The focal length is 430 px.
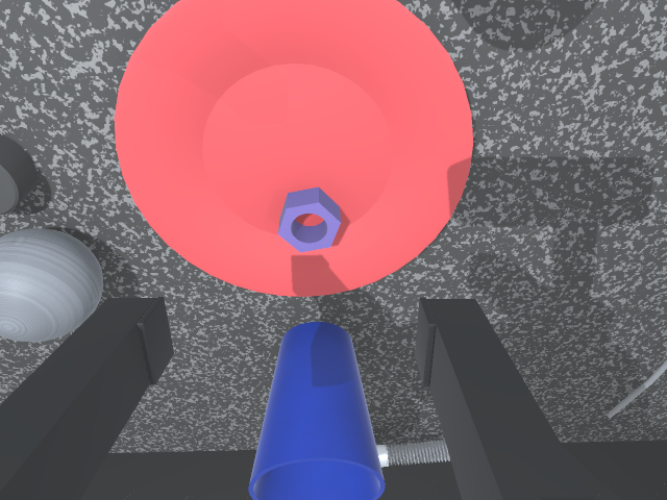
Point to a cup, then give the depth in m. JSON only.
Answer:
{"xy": [317, 423], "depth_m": 0.250}

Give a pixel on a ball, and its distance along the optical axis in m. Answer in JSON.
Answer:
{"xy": [46, 284], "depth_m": 0.223}

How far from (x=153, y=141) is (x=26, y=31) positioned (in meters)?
0.070

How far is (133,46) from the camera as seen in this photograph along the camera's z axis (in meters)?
0.201

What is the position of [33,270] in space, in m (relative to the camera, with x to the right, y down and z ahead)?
(-0.156, 0.011, 0.221)

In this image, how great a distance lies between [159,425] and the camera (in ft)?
1.346

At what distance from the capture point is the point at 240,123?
22.1 cm

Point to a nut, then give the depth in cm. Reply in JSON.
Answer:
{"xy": [310, 233], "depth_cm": 25.8}

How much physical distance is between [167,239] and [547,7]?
22.9 cm

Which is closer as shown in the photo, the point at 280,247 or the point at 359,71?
the point at 359,71

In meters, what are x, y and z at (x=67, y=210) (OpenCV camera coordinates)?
(-0.160, -0.023, 0.256)

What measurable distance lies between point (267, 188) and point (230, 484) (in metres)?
0.504

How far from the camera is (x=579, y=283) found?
309 mm

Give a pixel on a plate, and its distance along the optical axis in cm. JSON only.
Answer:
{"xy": [291, 126], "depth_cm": 22.3}

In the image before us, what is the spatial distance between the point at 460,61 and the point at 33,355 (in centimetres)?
37.2

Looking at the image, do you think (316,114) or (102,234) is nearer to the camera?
(316,114)

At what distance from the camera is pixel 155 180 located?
9.06 inches

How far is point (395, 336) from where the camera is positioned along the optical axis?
0.339 metres

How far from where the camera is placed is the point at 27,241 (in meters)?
0.229

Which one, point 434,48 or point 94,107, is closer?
point 434,48

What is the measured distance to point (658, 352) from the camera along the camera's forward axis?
1.193 ft
